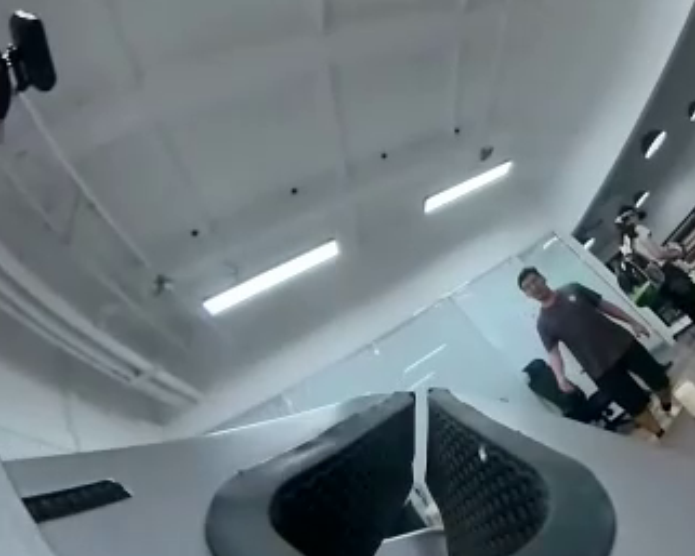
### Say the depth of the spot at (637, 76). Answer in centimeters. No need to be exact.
216

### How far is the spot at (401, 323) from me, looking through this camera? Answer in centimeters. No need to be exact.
377

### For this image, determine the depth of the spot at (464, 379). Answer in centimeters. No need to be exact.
337

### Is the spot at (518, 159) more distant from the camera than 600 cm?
No

